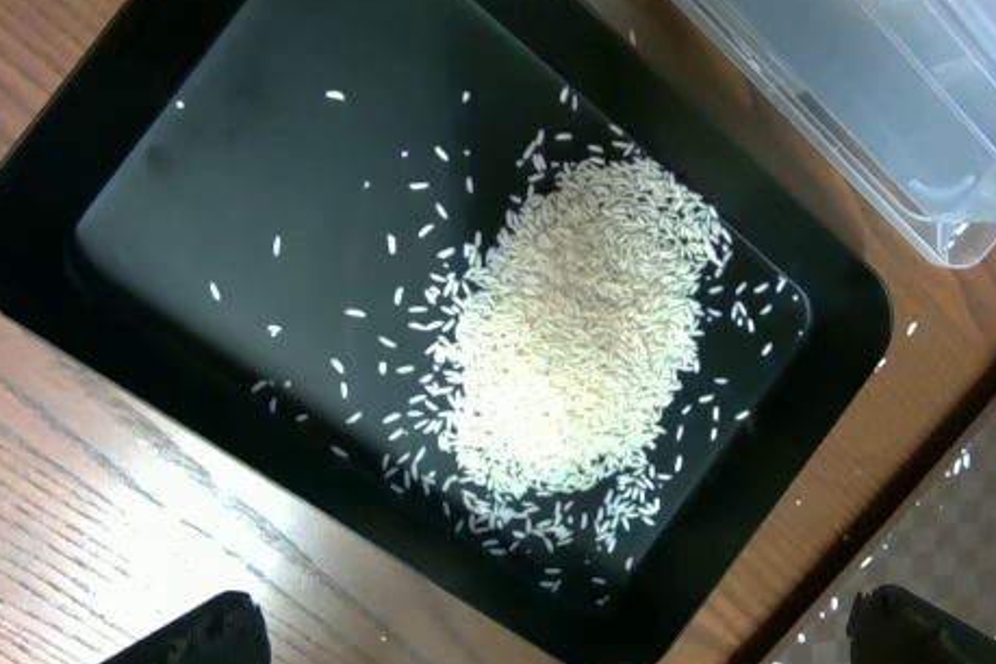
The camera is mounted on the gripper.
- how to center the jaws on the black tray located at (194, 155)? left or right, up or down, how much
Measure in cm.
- Left 12.7 centimeters, then up 3.4 centimeters.
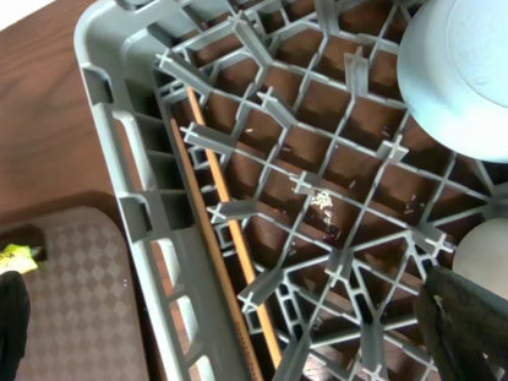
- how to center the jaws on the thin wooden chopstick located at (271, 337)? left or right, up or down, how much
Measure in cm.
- Right 3.9 centimeters, then down 16.7 centimeters.
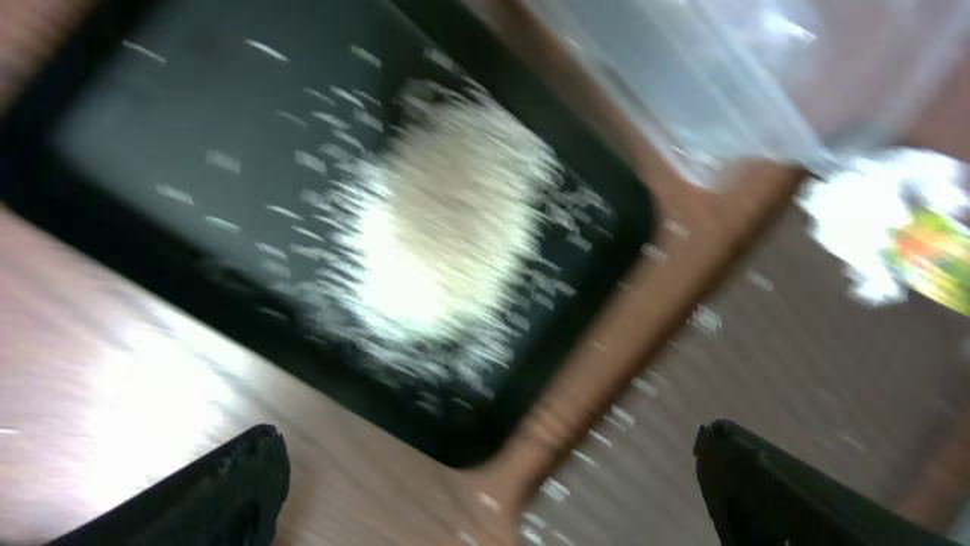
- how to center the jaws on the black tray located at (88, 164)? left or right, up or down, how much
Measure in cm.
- Left 18.4 centimeters, then up 1.9 centimeters.
